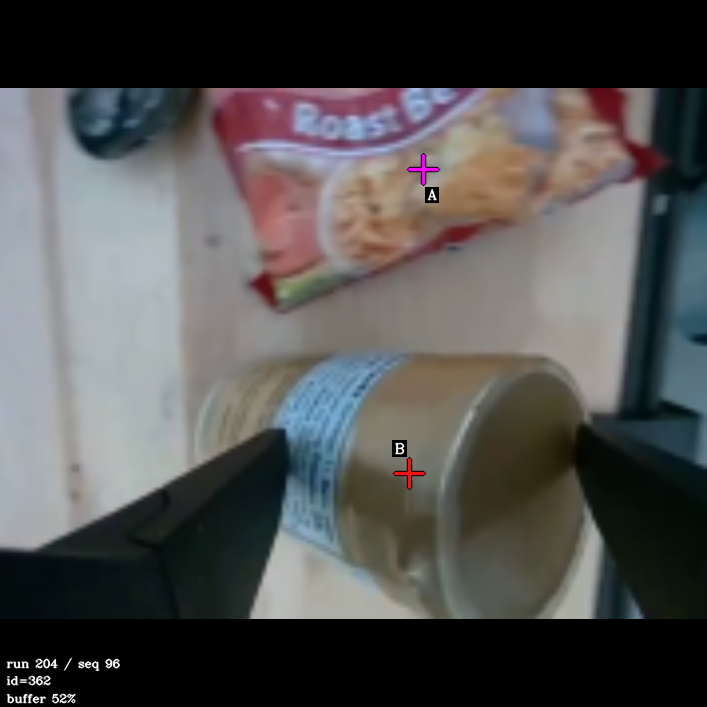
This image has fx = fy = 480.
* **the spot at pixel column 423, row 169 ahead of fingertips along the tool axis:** 5.9 cm
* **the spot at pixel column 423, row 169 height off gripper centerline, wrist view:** Up by 6.0 cm
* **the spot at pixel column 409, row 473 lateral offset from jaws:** Left by 0.5 cm
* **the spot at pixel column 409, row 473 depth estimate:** 8.8 cm
